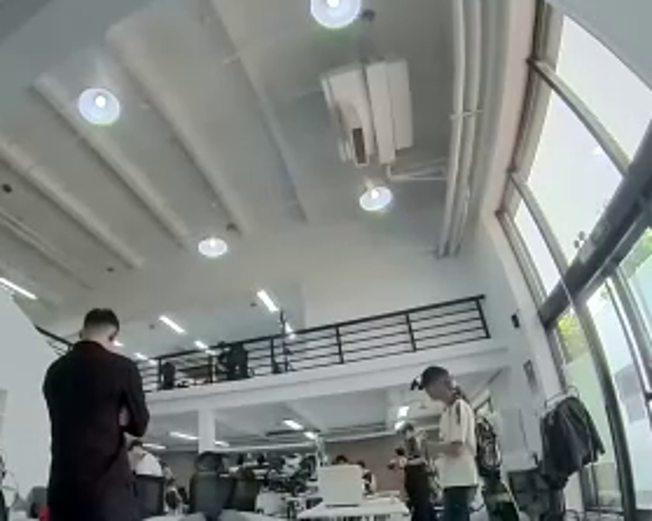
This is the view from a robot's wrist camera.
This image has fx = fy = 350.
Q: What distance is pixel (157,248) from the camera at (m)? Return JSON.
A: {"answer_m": 7.13}
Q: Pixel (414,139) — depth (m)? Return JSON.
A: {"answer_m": 5.83}
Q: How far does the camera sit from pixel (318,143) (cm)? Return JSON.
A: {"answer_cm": 578}
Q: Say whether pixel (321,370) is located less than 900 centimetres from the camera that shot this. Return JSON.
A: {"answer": true}
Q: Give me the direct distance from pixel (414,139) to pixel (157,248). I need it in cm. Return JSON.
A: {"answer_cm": 541}
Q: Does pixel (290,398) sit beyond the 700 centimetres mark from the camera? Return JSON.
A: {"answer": false}
